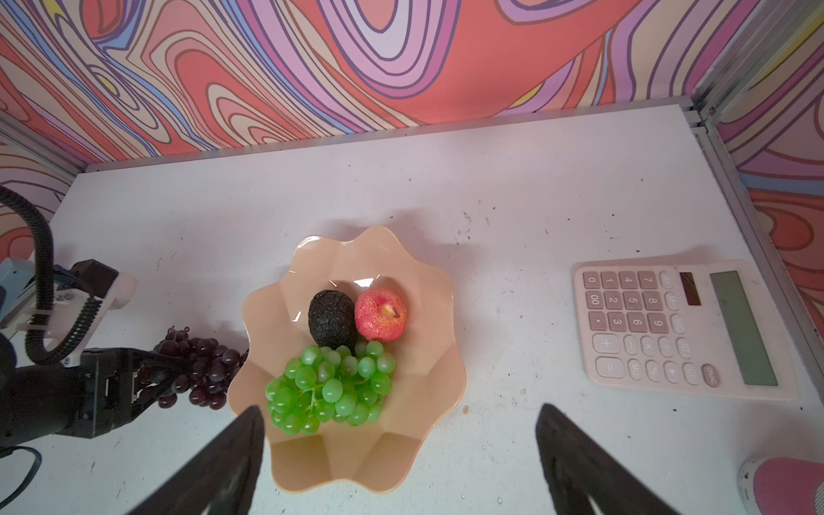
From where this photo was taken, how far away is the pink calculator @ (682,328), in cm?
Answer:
Estimated at 29.8cm.
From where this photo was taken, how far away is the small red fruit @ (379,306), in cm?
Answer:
Estimated at 32.2cm.
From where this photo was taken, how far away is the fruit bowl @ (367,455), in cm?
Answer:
Estimated at 28.5cm.
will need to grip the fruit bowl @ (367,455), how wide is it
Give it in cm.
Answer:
My estimate is 24.3cm.
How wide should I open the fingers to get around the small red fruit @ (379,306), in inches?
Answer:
Around 2.3in across.
